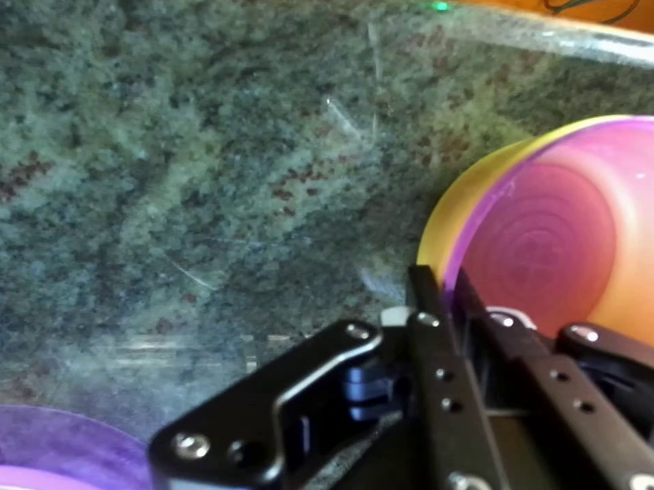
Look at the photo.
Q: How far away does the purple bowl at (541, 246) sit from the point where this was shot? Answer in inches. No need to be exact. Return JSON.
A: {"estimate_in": 8}
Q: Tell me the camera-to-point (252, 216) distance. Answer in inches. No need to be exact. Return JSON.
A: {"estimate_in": 8}
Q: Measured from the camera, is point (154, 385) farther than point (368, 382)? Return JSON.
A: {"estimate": true}
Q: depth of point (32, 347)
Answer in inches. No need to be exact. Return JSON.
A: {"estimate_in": 7}
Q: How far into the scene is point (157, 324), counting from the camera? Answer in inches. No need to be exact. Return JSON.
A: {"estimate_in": 8}
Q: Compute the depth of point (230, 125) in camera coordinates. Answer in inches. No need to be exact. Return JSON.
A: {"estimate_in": 7}
